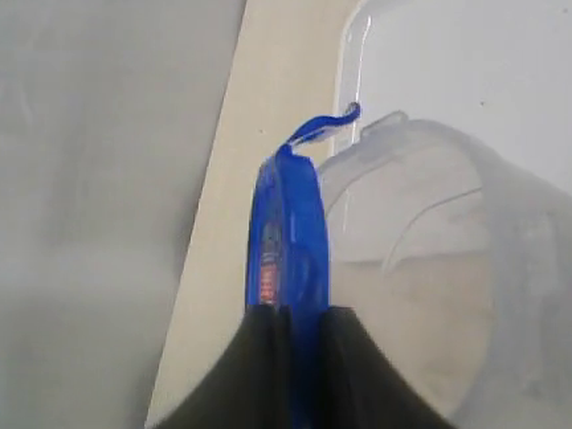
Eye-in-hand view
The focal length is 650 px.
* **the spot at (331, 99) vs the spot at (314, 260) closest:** The spot at (314, 260).
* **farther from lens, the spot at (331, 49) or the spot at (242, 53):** The spot at (242, 53).
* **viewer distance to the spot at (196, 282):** 587 mm.
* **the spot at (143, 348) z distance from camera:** 594 mm.
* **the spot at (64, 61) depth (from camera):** 546 mm.
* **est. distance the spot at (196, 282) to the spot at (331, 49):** 237 mm.
